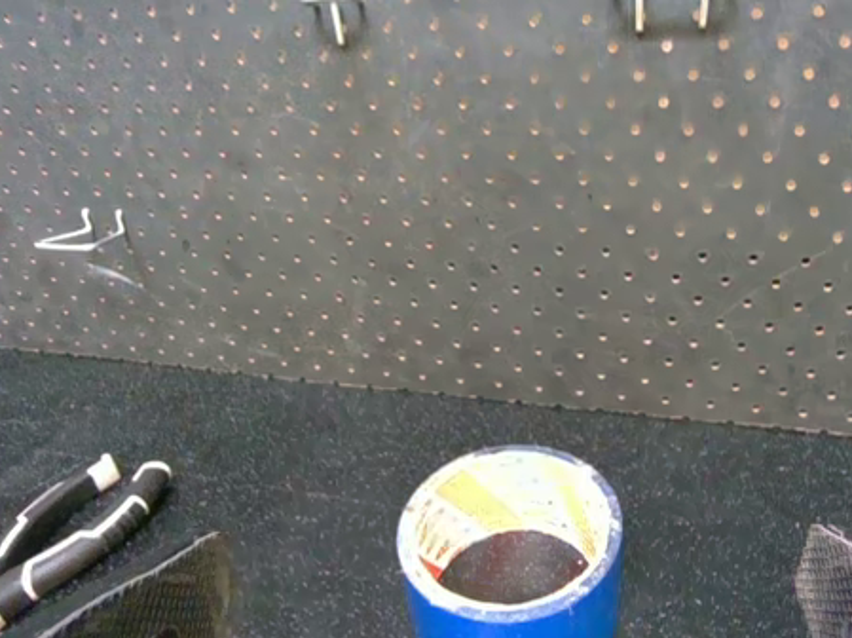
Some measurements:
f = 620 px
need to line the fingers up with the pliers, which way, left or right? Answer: left
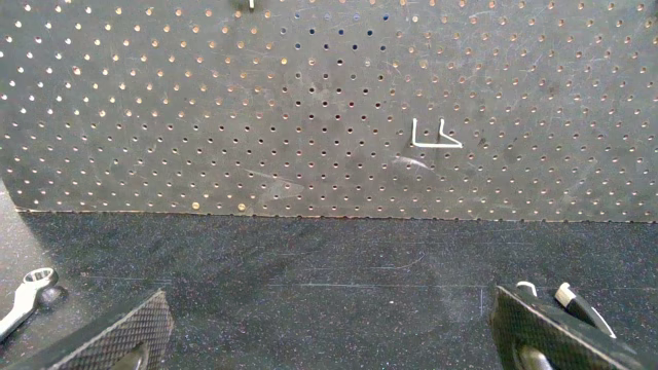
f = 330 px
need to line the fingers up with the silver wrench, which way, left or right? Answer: left
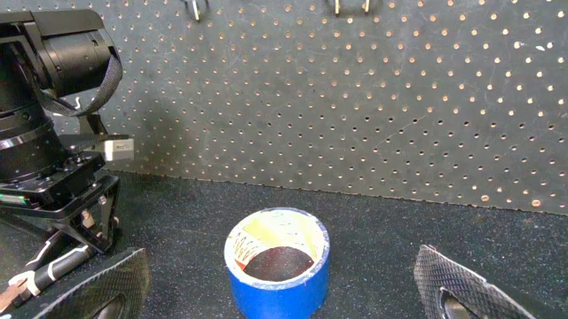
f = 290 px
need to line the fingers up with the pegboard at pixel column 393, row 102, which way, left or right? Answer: right
